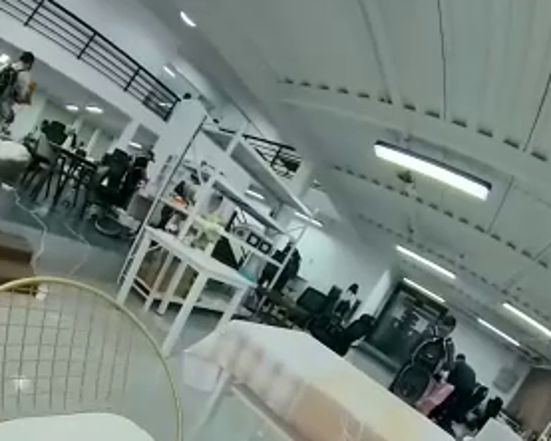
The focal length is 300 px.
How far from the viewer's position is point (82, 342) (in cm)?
151.8

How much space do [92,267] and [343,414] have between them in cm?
279.7

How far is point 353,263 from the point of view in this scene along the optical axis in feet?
14.977

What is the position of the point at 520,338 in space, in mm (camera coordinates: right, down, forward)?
(4024, 1592, 3906)

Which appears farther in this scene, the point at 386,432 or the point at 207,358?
the point at 207,358

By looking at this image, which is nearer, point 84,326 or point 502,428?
point 84,326

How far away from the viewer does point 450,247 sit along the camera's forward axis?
15.027 ft

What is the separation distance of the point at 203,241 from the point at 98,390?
1454 millimetres

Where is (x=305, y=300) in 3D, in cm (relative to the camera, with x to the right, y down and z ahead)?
(44.9, 116.4, 434.8)

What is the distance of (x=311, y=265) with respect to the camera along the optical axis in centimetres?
487.5

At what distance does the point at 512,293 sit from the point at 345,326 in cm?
290.4

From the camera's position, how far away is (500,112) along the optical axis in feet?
6.927

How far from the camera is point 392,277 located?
4451 mm

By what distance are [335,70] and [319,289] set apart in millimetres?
3010

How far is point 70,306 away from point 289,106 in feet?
10.555

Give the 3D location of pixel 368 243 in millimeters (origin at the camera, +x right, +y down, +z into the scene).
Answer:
(1425, 306, 4607)

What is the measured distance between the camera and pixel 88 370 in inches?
51.10

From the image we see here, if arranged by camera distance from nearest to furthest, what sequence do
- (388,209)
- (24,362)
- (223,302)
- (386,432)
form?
(386,432) → (24,362) → (223,302) → (388,209)

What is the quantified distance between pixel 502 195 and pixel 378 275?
80.97 inches

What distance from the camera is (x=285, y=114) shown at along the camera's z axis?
12.700 feet

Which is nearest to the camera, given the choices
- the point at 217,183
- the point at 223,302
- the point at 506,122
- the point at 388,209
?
the point at 506,122

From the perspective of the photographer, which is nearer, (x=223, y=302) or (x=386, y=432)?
(x=386, y=432)

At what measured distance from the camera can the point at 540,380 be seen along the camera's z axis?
3549 millimetres
